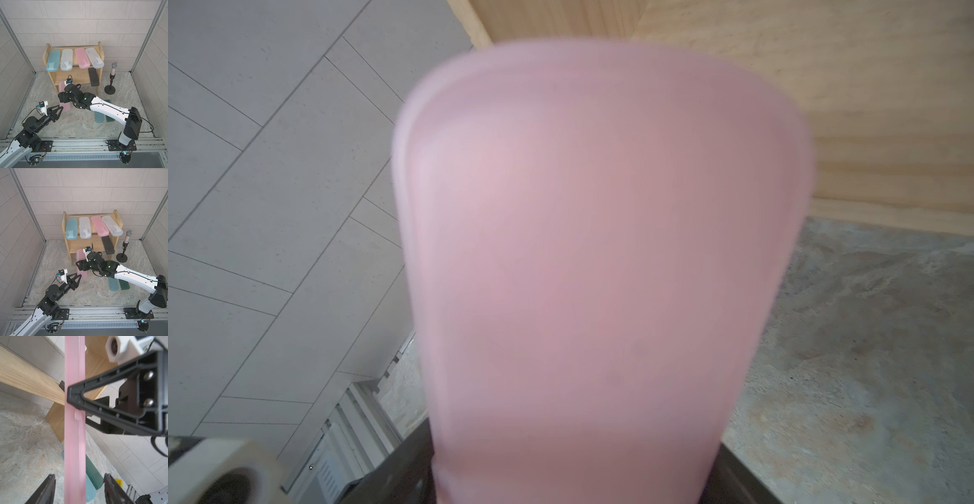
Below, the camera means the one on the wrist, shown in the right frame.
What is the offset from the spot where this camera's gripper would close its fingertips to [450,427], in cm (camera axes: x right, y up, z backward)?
(-3.2, 0.8, 1.5)

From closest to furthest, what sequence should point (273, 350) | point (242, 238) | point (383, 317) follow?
1. point (242, 238)
2. point (273, 350)
3. point (383, 317)

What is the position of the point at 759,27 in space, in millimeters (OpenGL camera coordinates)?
(132, 148, -186)

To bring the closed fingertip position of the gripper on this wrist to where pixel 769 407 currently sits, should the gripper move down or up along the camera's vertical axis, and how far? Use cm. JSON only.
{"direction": "down", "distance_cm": 7.8}

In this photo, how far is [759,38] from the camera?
0.183 metres

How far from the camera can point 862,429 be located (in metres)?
0.244

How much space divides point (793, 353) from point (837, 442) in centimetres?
7.3

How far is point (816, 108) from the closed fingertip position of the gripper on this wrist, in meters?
0.195

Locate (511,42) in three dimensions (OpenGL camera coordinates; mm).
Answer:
(-25, 112, -152)

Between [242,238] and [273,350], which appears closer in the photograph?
[242,238]

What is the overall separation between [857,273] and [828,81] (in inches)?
9.08

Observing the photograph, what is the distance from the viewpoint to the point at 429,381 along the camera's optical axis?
82mm

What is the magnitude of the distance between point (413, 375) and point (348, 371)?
0.484ft

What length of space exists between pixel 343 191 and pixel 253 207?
10.5cm

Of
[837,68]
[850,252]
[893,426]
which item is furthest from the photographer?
[850,252]

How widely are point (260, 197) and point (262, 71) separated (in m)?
0.148

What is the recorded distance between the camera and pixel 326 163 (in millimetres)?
427

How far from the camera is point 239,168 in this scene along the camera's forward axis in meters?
0.364

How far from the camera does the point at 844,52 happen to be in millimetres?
154

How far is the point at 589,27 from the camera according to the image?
198 mm

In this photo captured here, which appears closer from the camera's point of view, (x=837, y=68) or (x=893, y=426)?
(x=837, y=68)

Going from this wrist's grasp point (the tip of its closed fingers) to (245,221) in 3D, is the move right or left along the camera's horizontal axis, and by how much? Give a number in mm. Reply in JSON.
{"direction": "left", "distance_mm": 423}

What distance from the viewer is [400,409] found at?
18.97 inches

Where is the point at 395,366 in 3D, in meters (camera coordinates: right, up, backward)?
(-0.308, -0.175, -0.533)

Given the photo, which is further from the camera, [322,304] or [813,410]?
[322,304]

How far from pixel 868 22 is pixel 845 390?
0.269 m

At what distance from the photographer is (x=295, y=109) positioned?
15.22 inches
